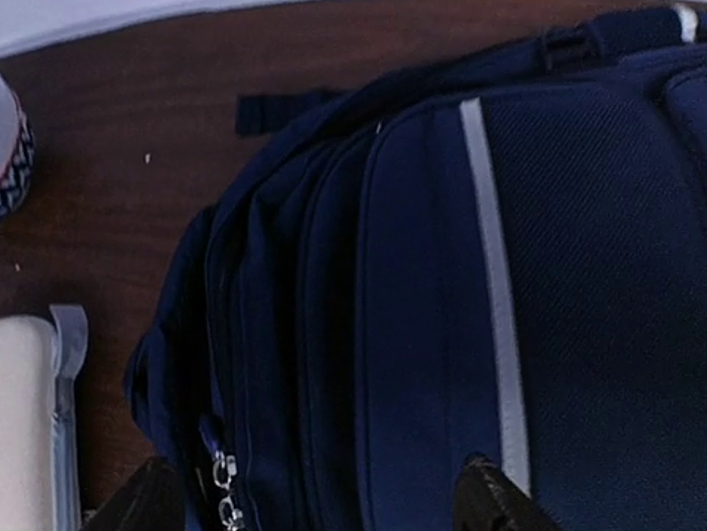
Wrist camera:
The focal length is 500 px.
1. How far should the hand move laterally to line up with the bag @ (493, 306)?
About 0.069 meters right, I think.
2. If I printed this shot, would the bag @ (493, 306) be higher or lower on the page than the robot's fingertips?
In the shot, the bag @ (493, 306) appears higher than the robot's fingertips.
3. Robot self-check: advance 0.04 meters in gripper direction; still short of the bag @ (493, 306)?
yes
